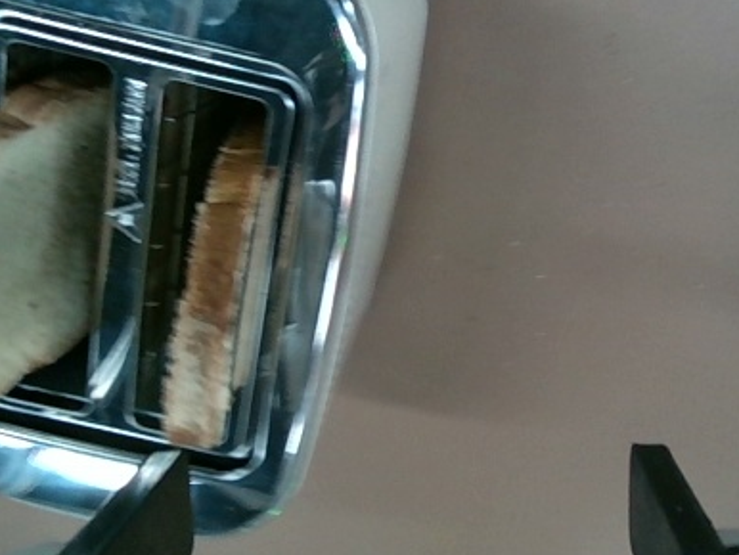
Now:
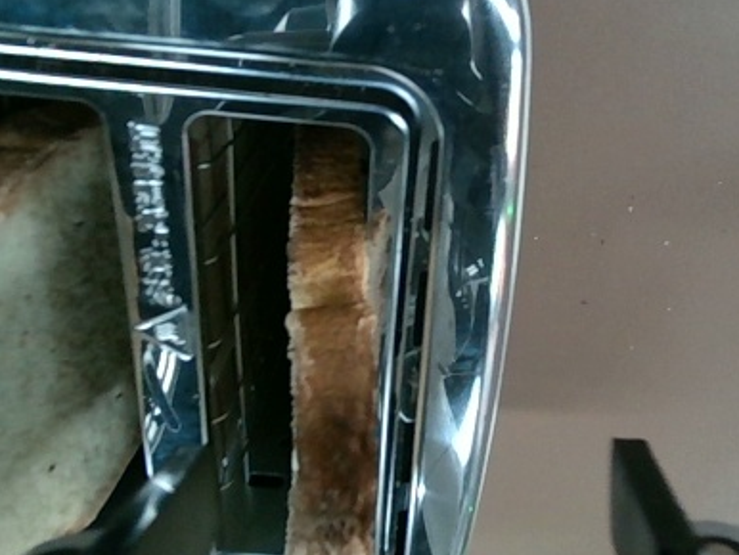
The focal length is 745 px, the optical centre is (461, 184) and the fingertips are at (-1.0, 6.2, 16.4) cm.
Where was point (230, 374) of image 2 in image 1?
[165, 277]
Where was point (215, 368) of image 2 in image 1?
[155, 268]
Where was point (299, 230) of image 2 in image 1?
[222, 164]
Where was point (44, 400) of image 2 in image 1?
[39, 256]
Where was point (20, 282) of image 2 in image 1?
[42, 169]
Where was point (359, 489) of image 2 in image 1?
[223, 309]
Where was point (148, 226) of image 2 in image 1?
[127, 145]
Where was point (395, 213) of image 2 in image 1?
[279, 158]
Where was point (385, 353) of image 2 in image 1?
[256, 238]
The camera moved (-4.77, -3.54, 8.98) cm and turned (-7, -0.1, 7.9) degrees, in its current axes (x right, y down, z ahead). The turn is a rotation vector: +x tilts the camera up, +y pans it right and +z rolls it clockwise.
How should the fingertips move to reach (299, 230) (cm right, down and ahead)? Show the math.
Match in image 1: (222, 164)
Lens distortion: small
With the camera's turn undone = (222, 164) rotated by (7, 0.1, -7.9) degrees = (215, 106)
Disparity in y = 106 - 230 = -124 px
Pixels from centre = 106 - 184 = -78 px
Depth = (focal length · move down - pixels from centre · move ahead) / disparity = (745 · (-3.54) - (-78) · 8.98) / (-124) = (-2637.3 - (-700.44)) / (-124) = -1936.86 / (-124) = 15.6 cm
Right of the camera = (x - centre x) · depth / focal length = (299 - 461) · 15.6 / 745 = -3.4 cm
Down from the camera = (y - centre y) · depth / focal length = (230 - 184) · 15.6 / 745 = 1.0 cm
Offset = (right, down, depth) - fingertips = (-3.4, 1.0, 15.6) - (-1.0, 6.2, 16.4) = (-2.4, -5.2, -0.8) cm
Would the fingertips close on that exact spot? no
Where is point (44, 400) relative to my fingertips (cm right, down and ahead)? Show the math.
Match in image 1: (39, 256)
Lens distortion: small
With the camera's turn undone = (39, 256) rotated by (7, 0.1, -7.9) degrees = (52, 222)
Disparity in y = 222 - 400 = -178 px
Pixels from centre = 222 - 184 = 38 px
Depth = (focal length · move down - pixels from centre · move ahead) / disparity = (745 · (-3.54) - 38 · 8.98) / (-178) = (-2637.3 - 341.24) / (-178) = -2978.54 / (-178) = 16.7 cm
Right of the camera ≈ -9.5 cm
Down from the camera ≈ 4.9 cm
Offset = (right, down, depth) - fingertips = (-9.5, 4.9, 16.7) - (-1.0, 6.2, 16.4) = (-8.5, -1.3, 0.3) cm
Would the fingertips close on that exact spot? no
